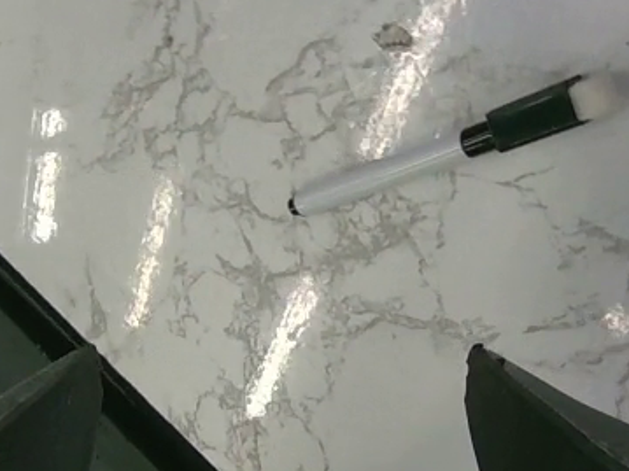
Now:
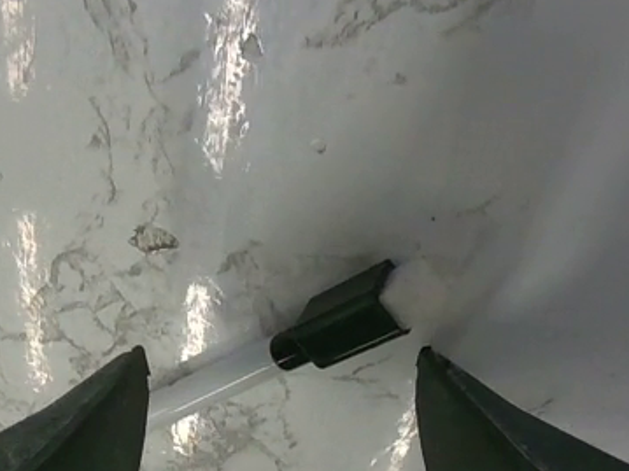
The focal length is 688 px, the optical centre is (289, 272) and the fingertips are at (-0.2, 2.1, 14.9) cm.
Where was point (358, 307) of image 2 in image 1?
[548, 96]
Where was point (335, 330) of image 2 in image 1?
[528, 114]
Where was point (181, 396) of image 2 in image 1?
[363, 178]
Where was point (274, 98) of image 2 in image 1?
out of view
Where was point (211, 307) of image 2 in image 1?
[419, 104]
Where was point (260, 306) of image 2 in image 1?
[459, 108]
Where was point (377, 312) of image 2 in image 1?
[563, 102]
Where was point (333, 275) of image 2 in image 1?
[530, 86]
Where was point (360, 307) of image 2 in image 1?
[554, 95]
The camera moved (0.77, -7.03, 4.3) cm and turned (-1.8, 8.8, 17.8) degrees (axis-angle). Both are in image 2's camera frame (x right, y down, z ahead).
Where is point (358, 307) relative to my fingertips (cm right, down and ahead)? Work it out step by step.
Same point in image 1: (548, 96)
Lens distortion: small
Without the rotation = (548, 96) rotated by (1.8, -8.8, -17.8) degrees = (370, 27)
Parallax in y = 27 - 307 = -280 px
Pixels from centre = 27 - 272 = -245 px
Depth = (focal length × move down - pixels from centre × move ahead) / parallax = (688 × (-7.03) - (-245) × 4.3) / (-280) = (-4836.64 - (-1053.5)) / (-280) = -3783.14 / (-280) = 13.5 cm
Right of the camera = (x - centre x) × depth / focal length = (358 - 289) × 13.5 / 688 = 1.4 cm
Down from the camera = (y - centre y) × depth / focal length = (307 - 272) × 13.5 / 688 = 0.7 cm
From the fingertips = (right, down, depth) - fingertips = (1.4, 0.7, 13.5) - (-0.2, 2.1, 14.9) = (1.6, -1.4, -1.4) cm
If I closed now, would that point be between the fingertips? no
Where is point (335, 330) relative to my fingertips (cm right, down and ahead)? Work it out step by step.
Same point in image 1: (528, 114)
Lens distortion: small
Without the rotation = (528, 114) rotated by (1.8, -8.8, -17.8) degrees = (357, 49)
Parallax in y = 49 - 330 = -281 px
Pixels from centre = 49 - 272 = -223 px
Depth = (focal length × move down - pixels from centre × move ahead) / parallax = (688 × (-7.03) - (-223) × 4.3) / (-281) = (-4836.64 - (-958.9)) / (-281) = -3877.74 / (-281) = 13.8 cm
Right of the camera = (x - centre x) × depth / focal length = (335 - 289) × 13.8 / 688 = 0.9 cm
Down from the camera = (y - centre y) × depth / focal length = (330 - 272) × 13.8 / 688 = 1.2 cm
From the fingertips = (right, down, depth) - fingertips = (0.9, 1.2, 13.8) - (-0.2, 2.1, 14.9) = (1.1, -0.9, -1.1) cm
If I closed now, would that point be between the fingertips? maybe
